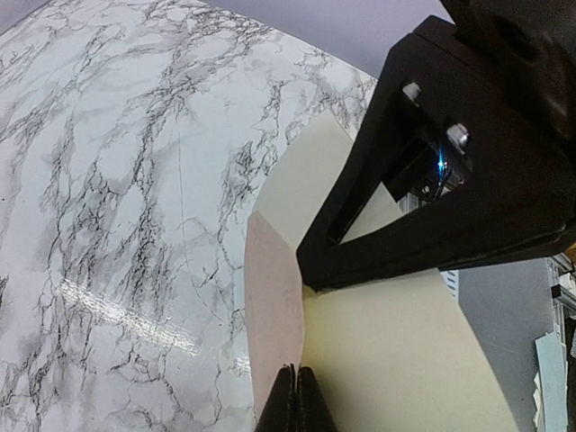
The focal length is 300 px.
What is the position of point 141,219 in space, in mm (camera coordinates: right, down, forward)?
(-146, -3, 268)

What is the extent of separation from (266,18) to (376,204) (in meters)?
0.573

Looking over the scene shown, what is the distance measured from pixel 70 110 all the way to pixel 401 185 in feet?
1.229

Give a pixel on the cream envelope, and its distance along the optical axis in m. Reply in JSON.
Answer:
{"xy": [405, 360], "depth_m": 0.070}

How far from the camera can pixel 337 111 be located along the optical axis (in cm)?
44.4

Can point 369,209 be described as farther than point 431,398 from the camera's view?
Yes

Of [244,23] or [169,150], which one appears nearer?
[169,150]

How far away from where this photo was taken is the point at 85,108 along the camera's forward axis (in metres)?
0.289

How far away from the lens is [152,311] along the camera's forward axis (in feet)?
0.783

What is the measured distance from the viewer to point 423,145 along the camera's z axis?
3.55 inches

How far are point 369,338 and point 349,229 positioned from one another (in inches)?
1.34

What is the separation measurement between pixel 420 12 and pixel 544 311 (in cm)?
65.6

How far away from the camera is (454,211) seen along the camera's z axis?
0.057 metres

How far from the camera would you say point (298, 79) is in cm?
44.2

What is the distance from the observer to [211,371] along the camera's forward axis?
0.236 meters

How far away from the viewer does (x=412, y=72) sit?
0.224ft

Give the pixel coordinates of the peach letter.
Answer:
(274,306)

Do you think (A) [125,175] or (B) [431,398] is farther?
(A) [125,175]

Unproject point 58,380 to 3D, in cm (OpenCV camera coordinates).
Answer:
(-19.8, 13.3, 18.0)
